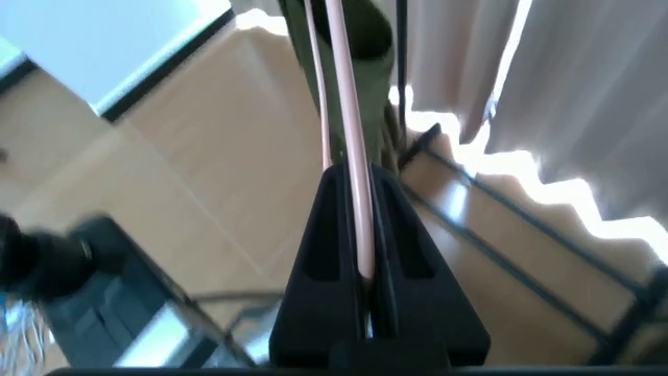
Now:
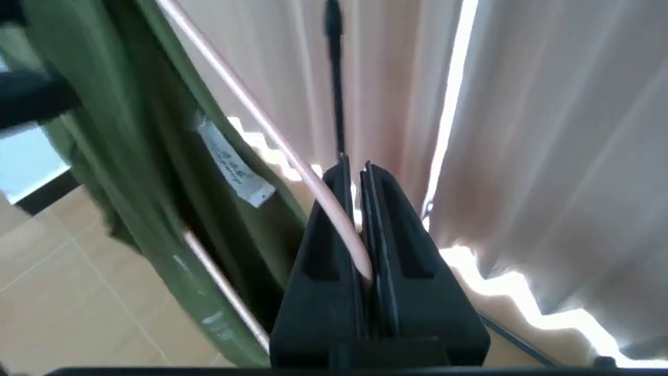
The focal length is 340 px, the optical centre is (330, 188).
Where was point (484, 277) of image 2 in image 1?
[545, 182]
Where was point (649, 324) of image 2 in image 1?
out of view
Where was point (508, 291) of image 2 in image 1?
[570, 200]
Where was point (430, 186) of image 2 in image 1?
[496, 85]
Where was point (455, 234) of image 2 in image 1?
[517, 139]
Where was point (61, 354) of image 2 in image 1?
[153, 241]
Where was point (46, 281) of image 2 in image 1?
[132, 182]
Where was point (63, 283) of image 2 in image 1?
[146, 184]
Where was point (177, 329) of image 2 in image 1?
[245, 224]
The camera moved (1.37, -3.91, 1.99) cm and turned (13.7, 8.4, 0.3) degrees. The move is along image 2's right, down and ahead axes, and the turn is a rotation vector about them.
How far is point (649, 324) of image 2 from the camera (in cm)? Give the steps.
Same point in image 1: out of view, so can't triangulate
Depth by eye: about 80.1 cm
